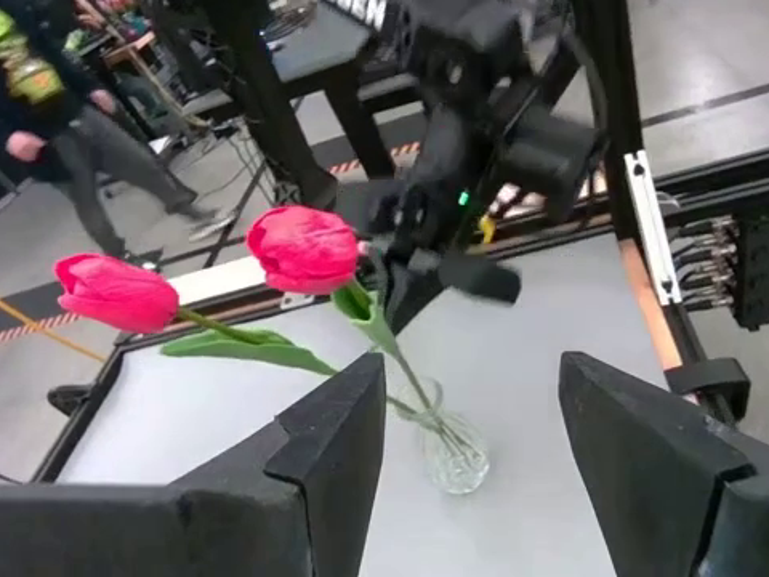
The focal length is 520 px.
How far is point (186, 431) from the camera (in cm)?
61.2
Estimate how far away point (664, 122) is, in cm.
224.2
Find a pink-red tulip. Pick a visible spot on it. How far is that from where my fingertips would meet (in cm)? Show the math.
Where the fingertips would meet: pixel (472, 384), depth ≈ 11.0 cm
Pink-red tulip: pixel (122, 295), depth ≈ 16.0 cm
Forward = object depth - fingertip depth = 16.0 - 11.0 = 5.0 cm
Right of the fingertips ≈ -10.4 cm
Down from the fingertips ≈ -1.8 cm
Distance = sqrt(forward^2 + right^2 + down^2) = sqrt(5.0^2 + (-10.4)^2 + (-1.8)^2) = 11.7 cm
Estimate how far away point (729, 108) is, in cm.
214.2
